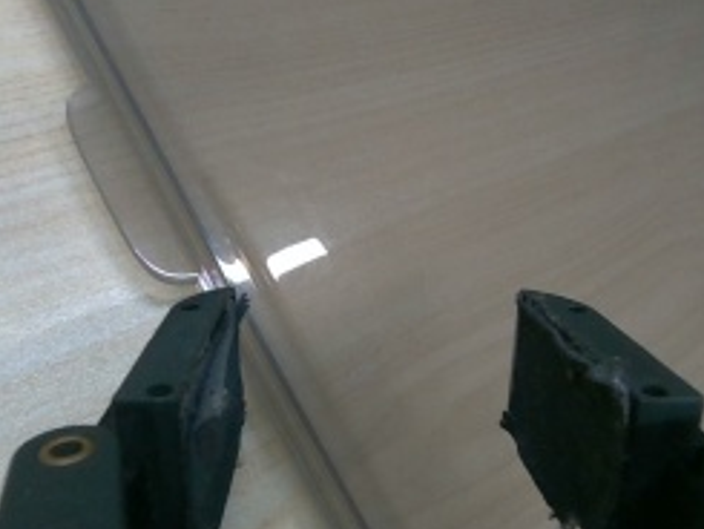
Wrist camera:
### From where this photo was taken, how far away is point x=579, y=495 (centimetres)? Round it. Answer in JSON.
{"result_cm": 7}

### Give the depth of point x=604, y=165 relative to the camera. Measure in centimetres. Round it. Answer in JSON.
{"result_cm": 18}

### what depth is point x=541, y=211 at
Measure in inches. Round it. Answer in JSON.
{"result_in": 6}

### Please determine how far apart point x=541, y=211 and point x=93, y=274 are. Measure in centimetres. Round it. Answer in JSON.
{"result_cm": 11}

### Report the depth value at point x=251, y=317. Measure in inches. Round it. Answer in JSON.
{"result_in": 4}

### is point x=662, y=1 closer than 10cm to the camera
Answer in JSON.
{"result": false}

